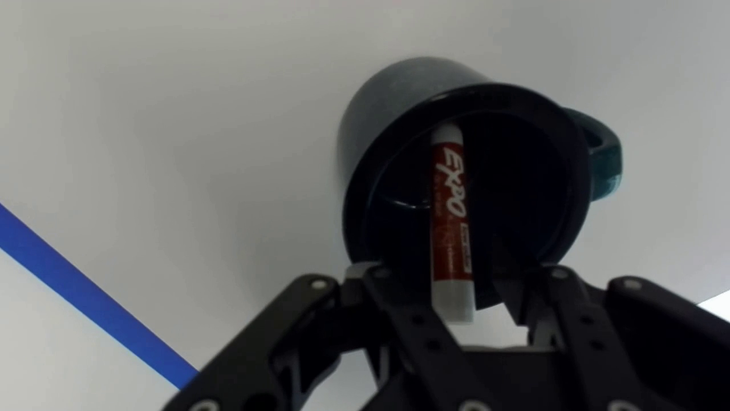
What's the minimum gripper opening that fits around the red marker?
0.6 inches.
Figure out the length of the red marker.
3.1 inches.
